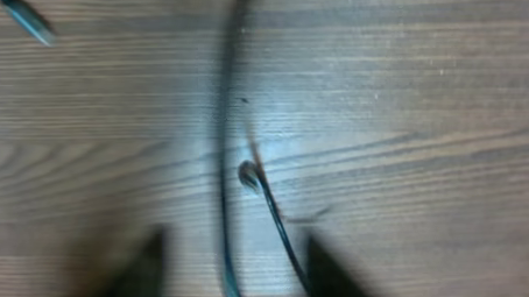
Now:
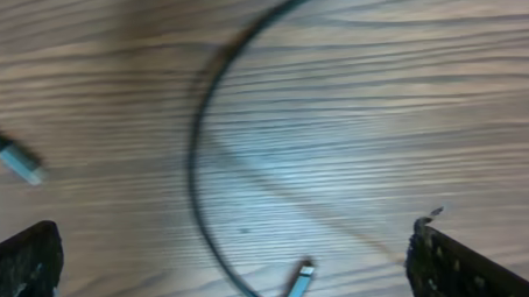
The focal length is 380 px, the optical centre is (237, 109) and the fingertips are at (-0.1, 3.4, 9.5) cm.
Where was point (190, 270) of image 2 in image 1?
[189, 140]
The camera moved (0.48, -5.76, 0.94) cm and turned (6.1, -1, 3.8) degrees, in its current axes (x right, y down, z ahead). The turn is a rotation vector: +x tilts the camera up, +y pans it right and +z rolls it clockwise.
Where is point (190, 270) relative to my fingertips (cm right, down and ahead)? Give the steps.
In image 1: (189, 140)
Lens distortion: small
Without the rotation = (189, 140) rotated by (-6.1, 1, -3.8) degrees = (199, 184)
Disparity in y = 184 - 270 = -86 px
Pixels from centre = 184 - 109 = 75 px
Depth = (focal length × move down - pixels from centre × move ahead) / disparity = (380 × (-5.76) - 75 × 0.94) / (-86) = (-2188.8 - 70.5) / (-86) = -2259.3 / (-86) = 26.3 cm
Right of the camera = (x - centre x) × depth / focal length = (190 - 237) × 26.3 / 380 = -3.3 cm
Down from the camera = (y - centre y) × depth / focal length = (270 - 109) × 26.3 / 380 = 11.1 cm
Offset = (right, down, depth) - fingertips = (-3.3, 11.1, 26.3) - (-0.1, 3.4, 9.5) = (-3.2, 7.7, 16.8) cm
Between the fingers? no
